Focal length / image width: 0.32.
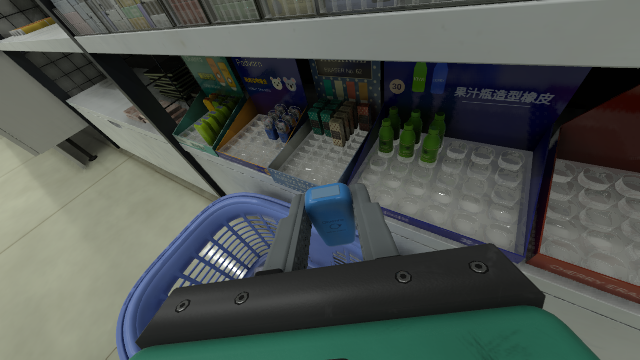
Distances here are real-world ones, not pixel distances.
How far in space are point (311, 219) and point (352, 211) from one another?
0.03 meters

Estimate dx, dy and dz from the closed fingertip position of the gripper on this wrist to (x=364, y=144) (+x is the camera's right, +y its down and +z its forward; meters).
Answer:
(0.064, -0.072, 0.197)

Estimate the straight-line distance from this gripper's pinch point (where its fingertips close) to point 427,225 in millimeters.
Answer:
170

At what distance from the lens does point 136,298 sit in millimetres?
373

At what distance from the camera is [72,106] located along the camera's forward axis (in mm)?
1026

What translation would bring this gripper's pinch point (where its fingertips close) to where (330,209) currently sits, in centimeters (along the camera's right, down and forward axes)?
(-0.1, 0.3, -2.3)

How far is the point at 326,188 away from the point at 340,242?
5.8 centimetres

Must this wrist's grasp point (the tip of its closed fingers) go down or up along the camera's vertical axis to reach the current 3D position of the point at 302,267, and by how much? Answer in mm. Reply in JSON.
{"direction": "down", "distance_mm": 29}

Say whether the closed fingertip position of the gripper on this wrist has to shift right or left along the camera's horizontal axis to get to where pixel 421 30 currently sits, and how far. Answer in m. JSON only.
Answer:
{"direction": "right", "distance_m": 0.045}

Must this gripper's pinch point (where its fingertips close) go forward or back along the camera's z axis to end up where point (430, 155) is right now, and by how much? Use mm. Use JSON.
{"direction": "forward", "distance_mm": 159}

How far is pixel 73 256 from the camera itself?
774 millimetres

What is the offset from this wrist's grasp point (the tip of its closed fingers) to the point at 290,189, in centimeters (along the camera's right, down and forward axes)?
(-6.0, 0.2, 23.4)

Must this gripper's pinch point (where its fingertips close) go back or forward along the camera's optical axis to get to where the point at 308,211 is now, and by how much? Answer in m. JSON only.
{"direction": "back", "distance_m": 0.022}

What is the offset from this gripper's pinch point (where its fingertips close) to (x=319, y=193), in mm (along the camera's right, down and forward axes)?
(-8, -7, -25)

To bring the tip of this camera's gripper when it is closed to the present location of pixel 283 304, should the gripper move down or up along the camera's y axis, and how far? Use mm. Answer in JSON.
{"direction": "down", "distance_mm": 22}

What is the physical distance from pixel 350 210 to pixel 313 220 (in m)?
0.03

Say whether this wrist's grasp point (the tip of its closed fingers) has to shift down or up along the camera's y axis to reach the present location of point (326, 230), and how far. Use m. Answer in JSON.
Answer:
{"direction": "down", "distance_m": 0.021}

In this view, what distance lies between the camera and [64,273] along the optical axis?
0.73 meters

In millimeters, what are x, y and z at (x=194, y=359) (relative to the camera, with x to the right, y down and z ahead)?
(-31, 45, 56)

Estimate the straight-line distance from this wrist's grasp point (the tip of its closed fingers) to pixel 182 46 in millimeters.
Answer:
226
